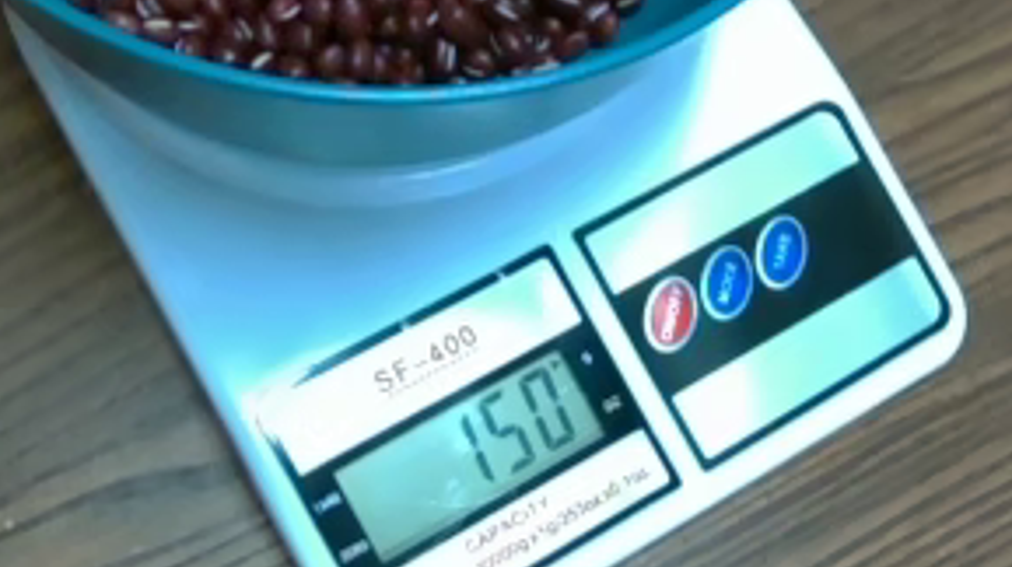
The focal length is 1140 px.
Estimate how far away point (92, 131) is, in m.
0.23
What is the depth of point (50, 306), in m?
0.24
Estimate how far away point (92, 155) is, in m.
0.23
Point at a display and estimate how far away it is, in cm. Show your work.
Position in the image: (467, 460)
Opposite edges: (358, 516), (582, 392)
Apparent span = sqrt((582 - 358)**2 + (516 - 392)**2) = 256 px
Actual span ~ 5.1 cm
Distance = focal length * actual span / apparent span = 1140 * 5.1 / 256 = 22.7 cm
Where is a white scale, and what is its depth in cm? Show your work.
Position in the image: (527, 341)
Opposite edges: (193, 364), (809, 32)
Apparent span = sqrt((809 - 193)**2 + (364 - 32)**2) = 700 px
Actual span ~ 15.0 cm
Distance = focal length * actual span / apparent span = 1140 * 15.0 / 700 = 24.4 cm
